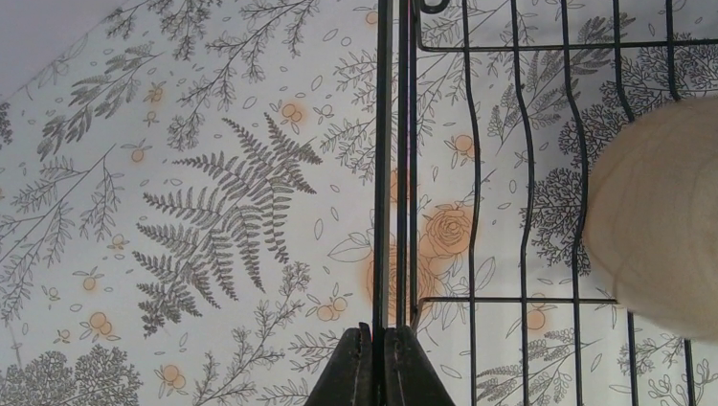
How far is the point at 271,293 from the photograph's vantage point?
0.253m

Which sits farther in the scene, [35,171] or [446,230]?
[35,171]

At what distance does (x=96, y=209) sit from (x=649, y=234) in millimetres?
315

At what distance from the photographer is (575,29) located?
23.9cm

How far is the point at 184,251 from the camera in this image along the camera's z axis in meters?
0.263

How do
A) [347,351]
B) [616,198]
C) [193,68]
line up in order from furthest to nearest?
1. [193,68]
2. [616,198]
3. [347,351]

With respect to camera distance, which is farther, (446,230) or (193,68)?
(193,68)

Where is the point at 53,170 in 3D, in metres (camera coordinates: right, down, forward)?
(-0.207, -0.022, 0.282)

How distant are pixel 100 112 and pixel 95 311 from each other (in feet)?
0.431

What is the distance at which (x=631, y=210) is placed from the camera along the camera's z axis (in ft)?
0.590

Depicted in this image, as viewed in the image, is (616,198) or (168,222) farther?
(168,222)

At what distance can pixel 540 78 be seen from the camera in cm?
23.9

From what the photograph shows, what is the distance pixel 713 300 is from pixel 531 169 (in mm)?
106

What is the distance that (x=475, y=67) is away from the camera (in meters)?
0.246

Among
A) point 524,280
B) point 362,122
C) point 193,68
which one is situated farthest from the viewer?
point 193,68

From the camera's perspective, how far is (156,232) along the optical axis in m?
0.267

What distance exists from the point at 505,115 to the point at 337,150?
10.2cm

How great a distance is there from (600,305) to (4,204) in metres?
0.384

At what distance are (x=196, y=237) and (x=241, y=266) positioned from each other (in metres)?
0.035

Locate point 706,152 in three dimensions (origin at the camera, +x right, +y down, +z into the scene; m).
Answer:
(0.133, -0.019, 0.154)

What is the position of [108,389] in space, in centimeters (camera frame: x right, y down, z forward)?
(-15.7, 11.7, 26.3)

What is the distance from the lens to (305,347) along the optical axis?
0.810 ft

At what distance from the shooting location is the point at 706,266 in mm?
155
